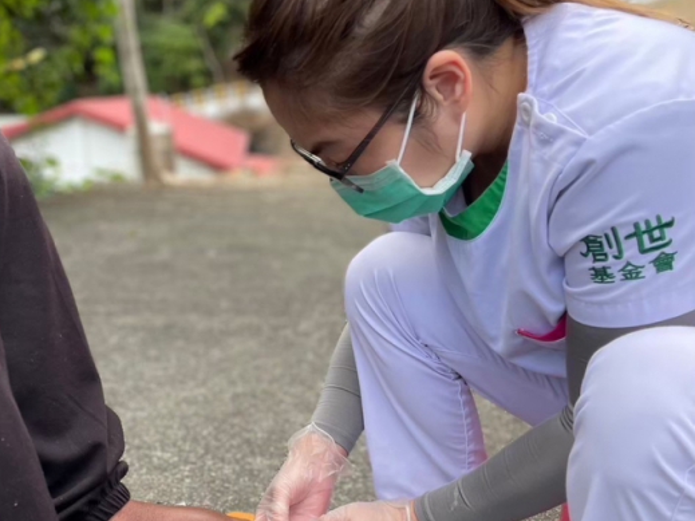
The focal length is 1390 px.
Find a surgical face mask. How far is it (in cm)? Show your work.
Pixel: (402, 188)
Edges: (350, 206), (472, 158)
Span in pixels = √((472 − 350)² + (206 − 158)²) = 131 px
Physical span ≈ 13.0 cm
Depth = focal length × physical span / span in pixels = 1390 × 13.0 / 131 = 137.9 cm
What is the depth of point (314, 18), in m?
1.271
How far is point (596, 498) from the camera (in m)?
1.227
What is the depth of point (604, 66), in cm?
127.0
